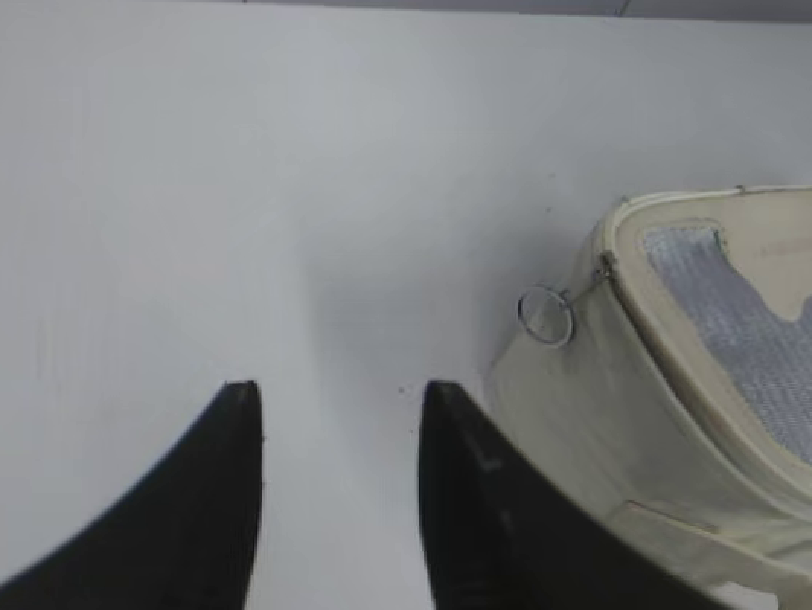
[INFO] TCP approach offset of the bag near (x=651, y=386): 155 mm.
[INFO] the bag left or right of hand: Right.
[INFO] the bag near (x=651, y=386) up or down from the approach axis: Down.
